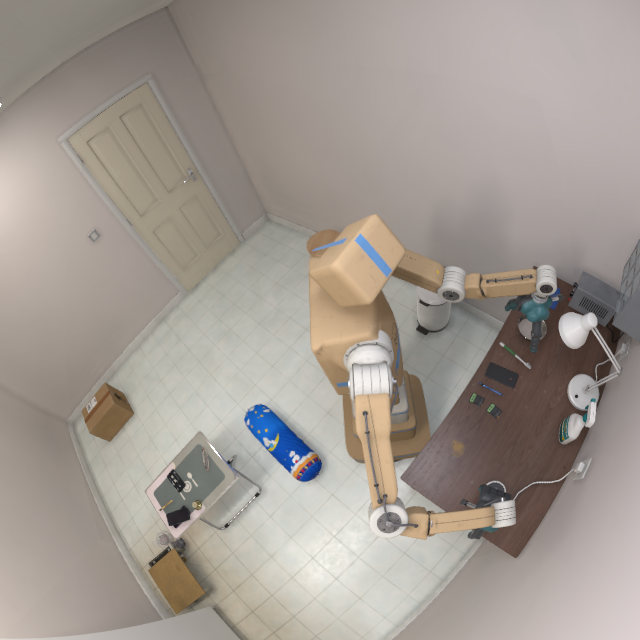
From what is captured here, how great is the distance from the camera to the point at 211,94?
7.515 feet

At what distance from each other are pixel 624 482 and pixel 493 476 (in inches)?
22.70

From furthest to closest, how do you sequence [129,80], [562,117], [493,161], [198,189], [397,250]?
[198,189] → [129,80] → [493,161] → [562,117] → [397,250]

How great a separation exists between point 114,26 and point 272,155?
173.9cm

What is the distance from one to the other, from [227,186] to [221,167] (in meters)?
0.216

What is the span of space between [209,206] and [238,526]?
279.6 centimetres

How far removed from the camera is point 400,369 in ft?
3.296

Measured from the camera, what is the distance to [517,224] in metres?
1.412

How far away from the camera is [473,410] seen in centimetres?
120.9

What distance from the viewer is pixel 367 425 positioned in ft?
2.352

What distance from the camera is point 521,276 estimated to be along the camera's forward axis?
33.90 inches

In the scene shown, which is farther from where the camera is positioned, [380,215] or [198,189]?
[198,189]

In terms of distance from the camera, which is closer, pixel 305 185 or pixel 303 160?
pixel 303 160

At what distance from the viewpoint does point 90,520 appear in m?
1.801

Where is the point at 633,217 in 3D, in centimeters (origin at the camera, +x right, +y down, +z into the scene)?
(130.9, -42.8, 85.5)

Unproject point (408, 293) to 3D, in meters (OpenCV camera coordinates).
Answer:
(0.707, -0.212, 2.524)

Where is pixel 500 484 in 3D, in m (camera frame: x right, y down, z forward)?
(0.695, 0.633, 1.005)

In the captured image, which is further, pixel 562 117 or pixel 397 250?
pixel 562 117

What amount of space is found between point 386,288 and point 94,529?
313.2cm

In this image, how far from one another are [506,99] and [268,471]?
2476 mm

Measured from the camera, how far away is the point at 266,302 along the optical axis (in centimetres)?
286.8

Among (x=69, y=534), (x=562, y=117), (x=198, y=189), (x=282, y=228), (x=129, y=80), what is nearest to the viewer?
(x=562, y=117)

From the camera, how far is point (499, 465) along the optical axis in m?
1.055
